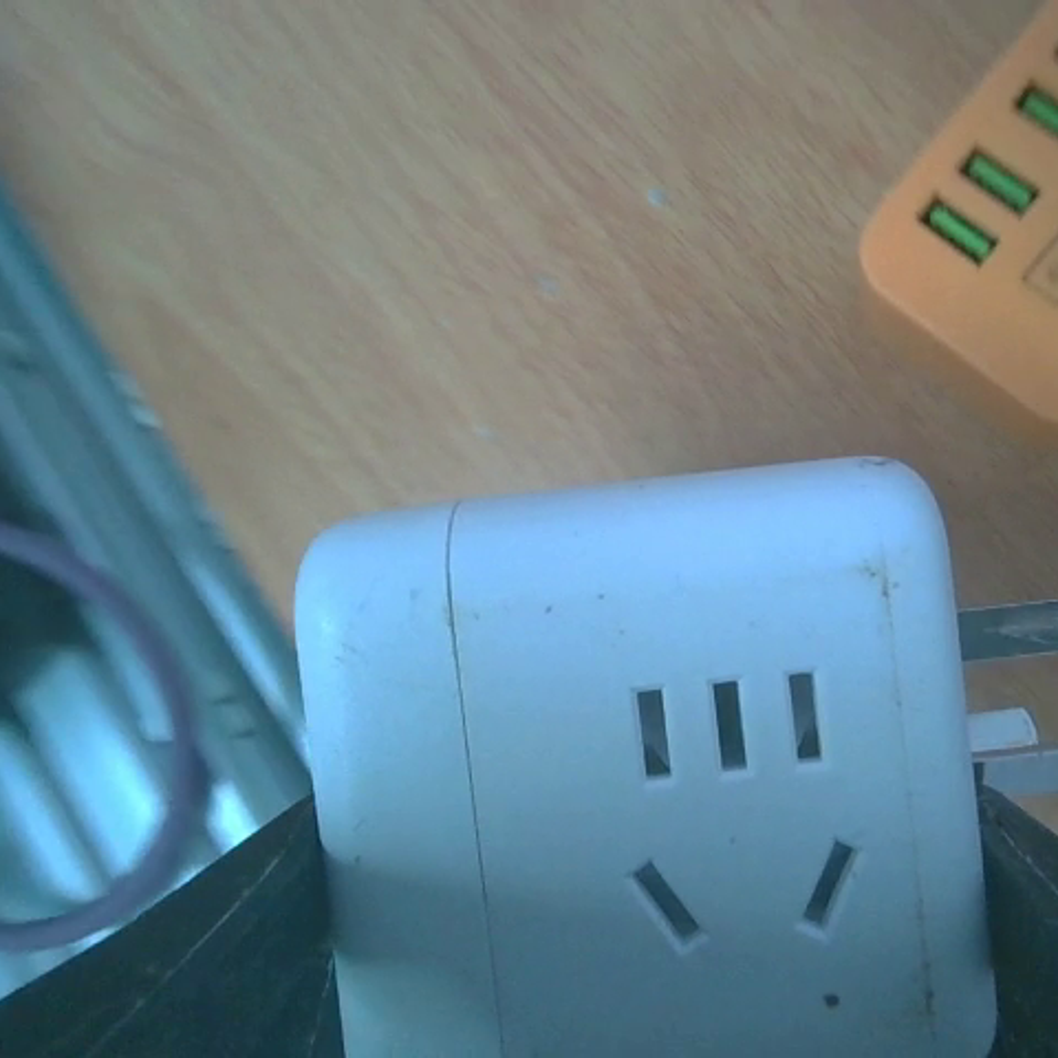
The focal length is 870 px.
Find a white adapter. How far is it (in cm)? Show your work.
Position in the image: (638, 743)
Endpoints: (320, 818), (969, 751)
Apparent size = √((969 - 320)² + (818 - 751)²) = 652 px
Real size ≈ 5.6 cm
Distance from the camera = focal length × real size / apparent size = 870 × 5.6 / 652 = 7.5 cm
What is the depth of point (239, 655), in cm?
20.4
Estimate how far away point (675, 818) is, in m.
0.072
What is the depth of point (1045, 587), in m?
0.156
